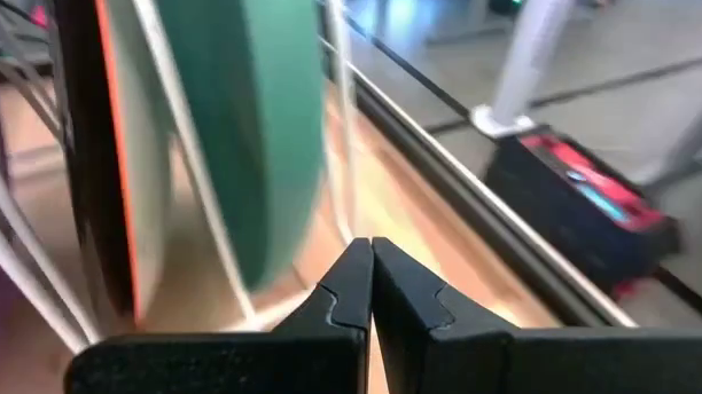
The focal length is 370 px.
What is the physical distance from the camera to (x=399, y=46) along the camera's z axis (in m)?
2.472

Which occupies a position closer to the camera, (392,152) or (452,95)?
(392,152)

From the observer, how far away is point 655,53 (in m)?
2.467

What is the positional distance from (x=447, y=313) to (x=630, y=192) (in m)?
1.131

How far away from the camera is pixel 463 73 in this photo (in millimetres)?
2225

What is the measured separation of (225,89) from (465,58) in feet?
8.303

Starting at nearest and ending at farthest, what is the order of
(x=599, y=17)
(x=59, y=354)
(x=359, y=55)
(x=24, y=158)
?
(x=59, y=354) < (x=24, y=158) < (x=359, y=55) < (x=599, y=17)

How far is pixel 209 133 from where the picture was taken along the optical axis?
0.381ft

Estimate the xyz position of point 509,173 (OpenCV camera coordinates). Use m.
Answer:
(0.495, -0.074, 1.166)

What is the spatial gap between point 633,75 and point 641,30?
0.829m

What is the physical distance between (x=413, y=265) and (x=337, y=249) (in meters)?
0.184

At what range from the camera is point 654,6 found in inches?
122.65

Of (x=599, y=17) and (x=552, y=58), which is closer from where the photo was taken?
(x=552, y=58)

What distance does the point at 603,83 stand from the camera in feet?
7.095

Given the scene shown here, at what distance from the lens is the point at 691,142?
151.2 cm

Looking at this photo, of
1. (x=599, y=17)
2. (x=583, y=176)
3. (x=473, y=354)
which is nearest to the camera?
(x=473, y=354)

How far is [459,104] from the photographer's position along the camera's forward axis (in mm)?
1966

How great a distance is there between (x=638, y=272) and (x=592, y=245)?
112mm

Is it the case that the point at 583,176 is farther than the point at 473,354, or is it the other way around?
the point at 583,176

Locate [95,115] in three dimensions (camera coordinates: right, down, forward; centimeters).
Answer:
(-7.6, -2.4, 10.9)

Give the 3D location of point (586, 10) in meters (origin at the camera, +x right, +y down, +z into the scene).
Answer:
(1.926, -1.523, 3.014)

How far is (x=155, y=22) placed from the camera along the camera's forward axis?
104 millimetres

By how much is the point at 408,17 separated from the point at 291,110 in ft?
10.120
